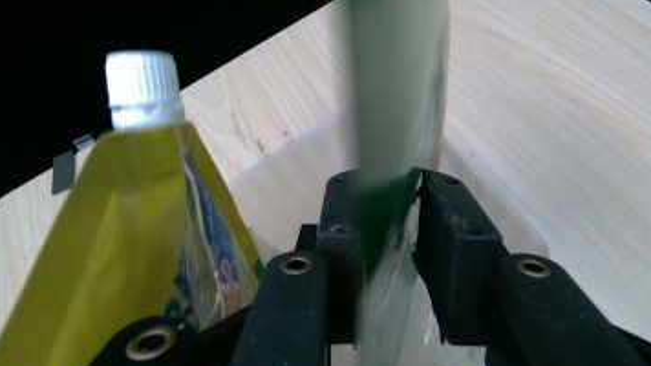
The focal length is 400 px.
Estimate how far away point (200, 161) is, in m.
0.164
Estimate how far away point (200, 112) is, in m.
0.379
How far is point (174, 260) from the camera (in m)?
0.098
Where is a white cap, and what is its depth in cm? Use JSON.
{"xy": [143, 88], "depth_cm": 11.5}
